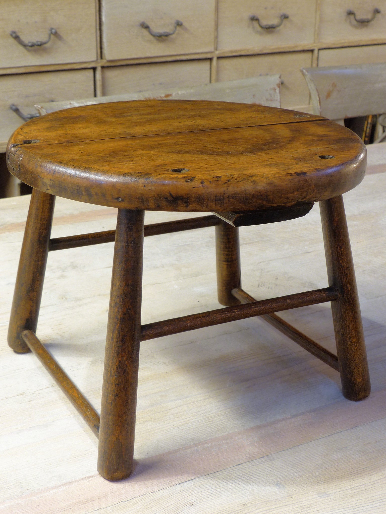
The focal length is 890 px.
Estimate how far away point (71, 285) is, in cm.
108.7
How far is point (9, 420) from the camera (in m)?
0.828
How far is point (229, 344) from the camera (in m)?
0.962
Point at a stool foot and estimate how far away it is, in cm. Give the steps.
Location: (122, 351)
Opposite edges: (114, 478), (130, 211)
Size in the image = √((130 - 114)² + (478 - 211)²) = 267 px
True size ≈ 22.0 cm
Distance from the camera = focal length × true size / size in the image = 890 × 22.0 / 267 = 73.3 cm
